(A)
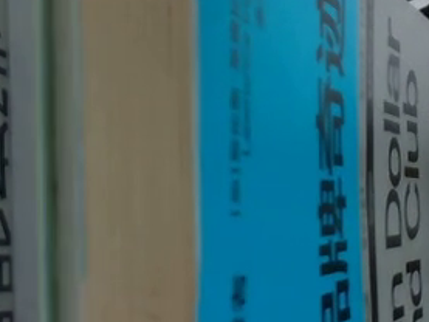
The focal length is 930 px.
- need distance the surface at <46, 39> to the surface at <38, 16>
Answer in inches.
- 0.2 inches
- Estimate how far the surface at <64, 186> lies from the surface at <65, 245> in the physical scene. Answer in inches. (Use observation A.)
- 0.5 inches
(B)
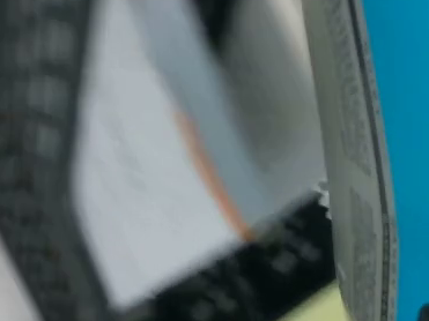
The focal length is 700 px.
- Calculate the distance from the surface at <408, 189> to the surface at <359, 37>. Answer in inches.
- 1.4 inches
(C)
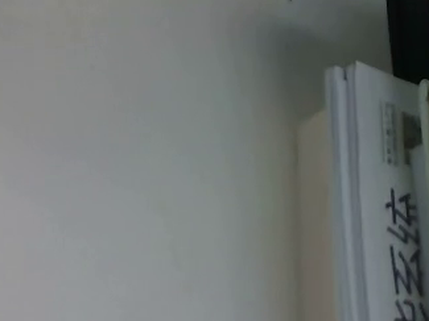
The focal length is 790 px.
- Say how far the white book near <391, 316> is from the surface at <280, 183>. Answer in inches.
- 3.0 inches
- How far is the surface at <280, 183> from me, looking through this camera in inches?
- 12.8 inches
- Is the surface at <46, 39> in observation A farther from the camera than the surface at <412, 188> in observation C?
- No
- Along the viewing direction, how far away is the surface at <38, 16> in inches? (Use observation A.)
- 8.1 inches
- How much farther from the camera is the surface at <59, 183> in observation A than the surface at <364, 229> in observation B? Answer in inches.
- 1.5 inches
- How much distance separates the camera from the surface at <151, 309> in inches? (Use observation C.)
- 10.7 inches
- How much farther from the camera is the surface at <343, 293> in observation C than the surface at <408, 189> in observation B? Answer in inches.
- 5.7 inches
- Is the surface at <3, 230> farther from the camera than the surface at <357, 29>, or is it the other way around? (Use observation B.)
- The surface at <3, 230>
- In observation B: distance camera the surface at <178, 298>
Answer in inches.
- 17.3 inches
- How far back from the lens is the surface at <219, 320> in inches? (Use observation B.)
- 17.6 inches
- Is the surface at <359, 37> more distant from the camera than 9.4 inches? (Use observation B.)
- No
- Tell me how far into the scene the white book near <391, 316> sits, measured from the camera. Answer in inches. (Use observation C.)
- 10.7 inches
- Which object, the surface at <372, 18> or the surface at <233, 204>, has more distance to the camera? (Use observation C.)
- The surface at <372, 18>
